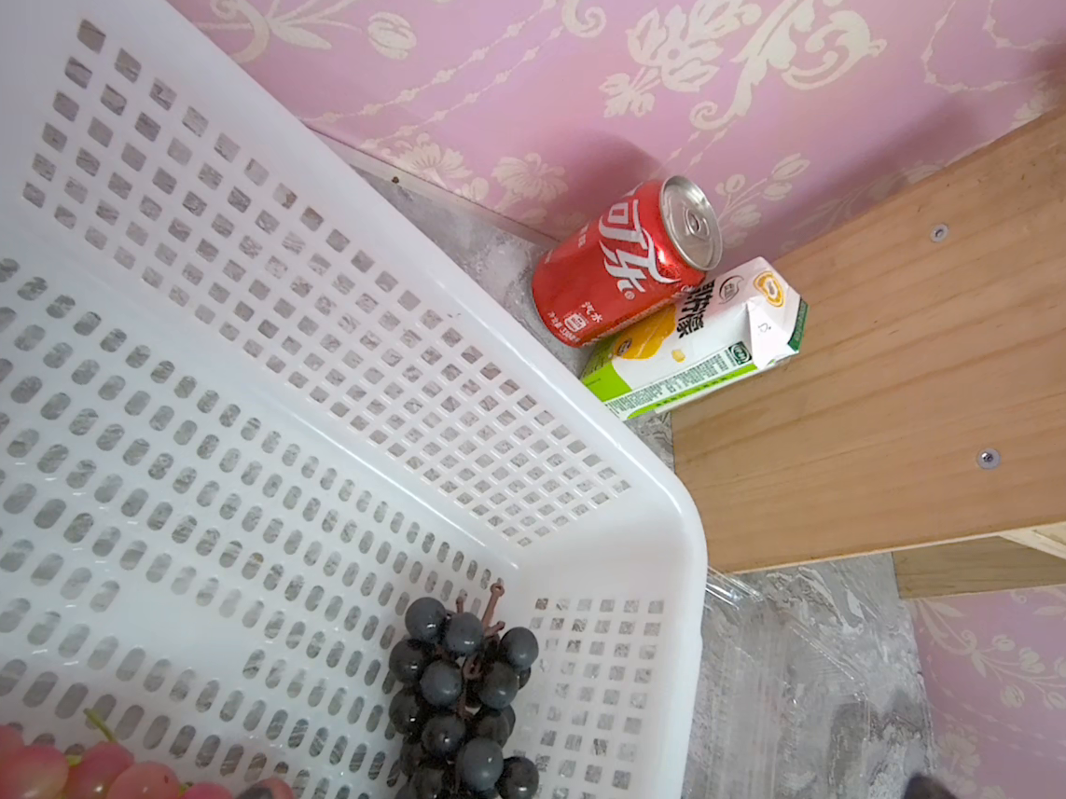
Q1. Please estimate the real-world length of the red cola can at (625, 266), taking its longest visible dimension. Answer in a sentence.
A1. The overall length of the red cola can at (625, 266) works out to 12.1 centimeters.

Q2. How far away does the red cola can at (625, 266) sit from the point where this was shot? Answer in a sentence.
A2. In camera coordinates, the red cola can at (625, 266) has a depth of 35.7 centimeters.

Q3. Check which of the white-and-green carton at (700, 341) and the white perforated plastic basket at (284, 390) is farther from the camera. Answer in a sentence.
A3. Of the white-and-green carton at (700, 341) and the white perforated plastic basket at (284, 390), the camera is farther from the white-and-green carton.

